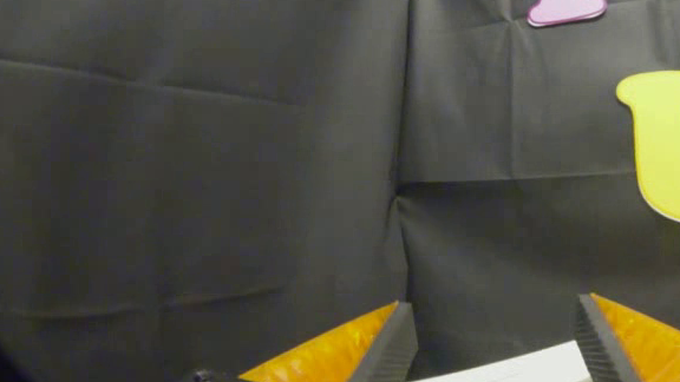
### I want to know how far point (546, 138) is from the camera.
641 millimeters.

### How far away does point (364, 60) sit from the point where this was shot?
873 millimeters.

### Of point (536, 33) and point (426, 45), which one is farther from the camera?
Point (426, 45).

### How much distance lies between point (546, 138) and point (536, 33), point to point?
278 millimeters.

### What depth does the camera see point (564, 267) at?
605 millimeters.

### Taking 400 millimeters as the threshold, is point (254, 137) beyond it from the camera? (yes/no)
Yes.

